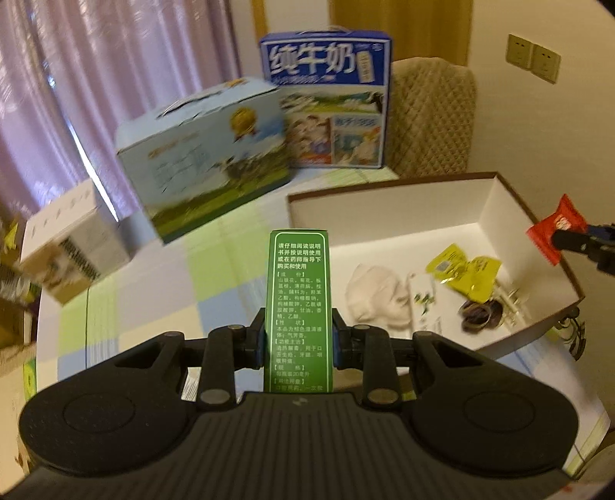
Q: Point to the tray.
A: <500, 192>
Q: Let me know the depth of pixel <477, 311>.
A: Approximately 31.8 cm.
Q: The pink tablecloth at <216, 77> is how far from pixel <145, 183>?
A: No pink tablecloth in view.
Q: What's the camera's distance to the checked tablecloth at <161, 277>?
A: Approximately 43.7 cm.
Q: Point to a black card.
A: No black card in this image.
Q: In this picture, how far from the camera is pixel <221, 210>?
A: Approximately 51.1 cm.
